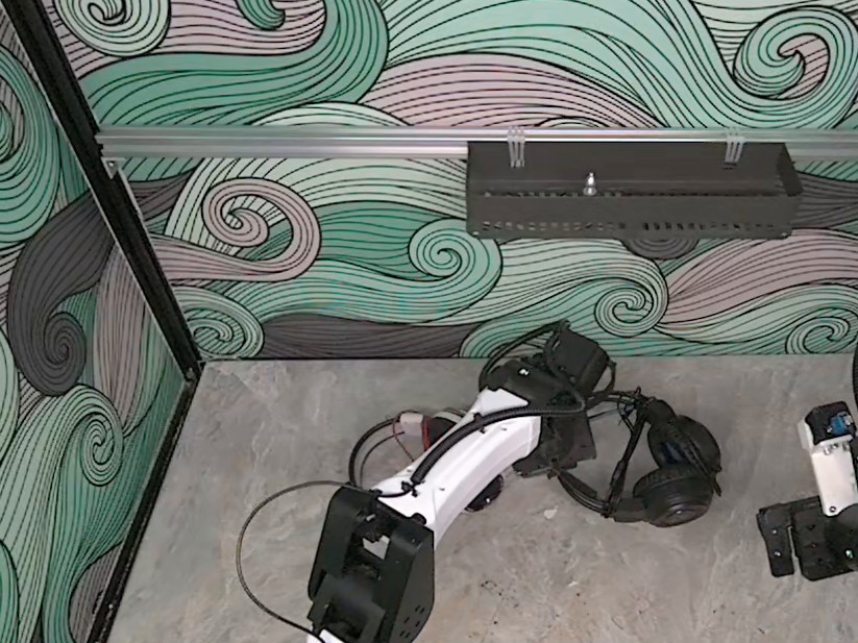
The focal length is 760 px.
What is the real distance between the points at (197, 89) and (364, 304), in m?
0.406
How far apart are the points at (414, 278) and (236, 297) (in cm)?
28.7
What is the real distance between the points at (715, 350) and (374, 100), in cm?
67.2
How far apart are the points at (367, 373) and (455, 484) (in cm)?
64.2
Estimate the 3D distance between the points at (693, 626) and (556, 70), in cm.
70.9
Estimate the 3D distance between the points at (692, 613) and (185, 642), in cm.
63.0
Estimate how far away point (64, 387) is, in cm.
94.9
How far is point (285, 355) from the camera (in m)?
1.279
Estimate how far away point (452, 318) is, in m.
1.222
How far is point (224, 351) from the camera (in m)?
1.282
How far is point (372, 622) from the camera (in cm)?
61.6
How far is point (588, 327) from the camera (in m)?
1.246
